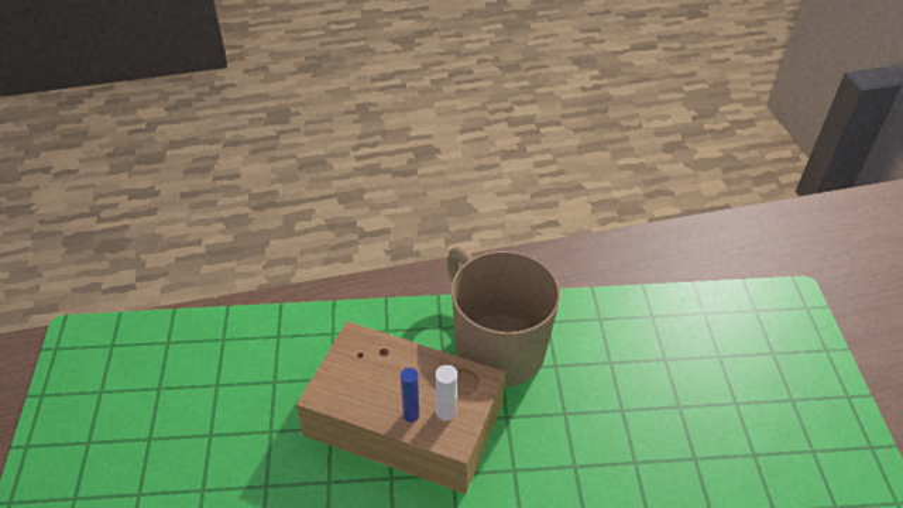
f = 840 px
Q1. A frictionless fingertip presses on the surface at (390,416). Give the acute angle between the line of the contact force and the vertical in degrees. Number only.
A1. 0

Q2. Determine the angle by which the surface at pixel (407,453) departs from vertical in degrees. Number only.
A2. 0

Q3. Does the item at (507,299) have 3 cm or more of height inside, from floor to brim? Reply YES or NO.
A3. YES

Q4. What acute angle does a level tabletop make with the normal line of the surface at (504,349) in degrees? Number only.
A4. 3

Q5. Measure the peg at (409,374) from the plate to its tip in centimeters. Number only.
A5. 5

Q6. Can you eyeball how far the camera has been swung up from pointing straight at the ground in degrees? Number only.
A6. 43

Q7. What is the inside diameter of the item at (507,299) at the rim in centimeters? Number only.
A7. 8

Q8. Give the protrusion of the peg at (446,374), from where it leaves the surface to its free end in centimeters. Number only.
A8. 5

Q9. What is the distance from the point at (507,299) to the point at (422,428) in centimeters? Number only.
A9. 15

